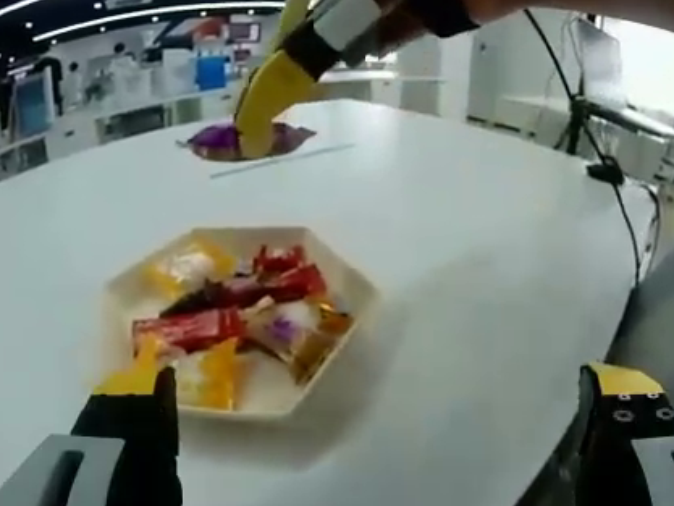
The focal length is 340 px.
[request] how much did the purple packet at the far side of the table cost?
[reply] Can't tell the price of the purple packet from a photo.
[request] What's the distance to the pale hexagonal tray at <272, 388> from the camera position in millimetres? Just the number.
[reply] 201
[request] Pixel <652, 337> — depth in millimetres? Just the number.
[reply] 200
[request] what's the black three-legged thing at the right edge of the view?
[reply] looks like a tripod stand
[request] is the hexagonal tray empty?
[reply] No, it has items in it
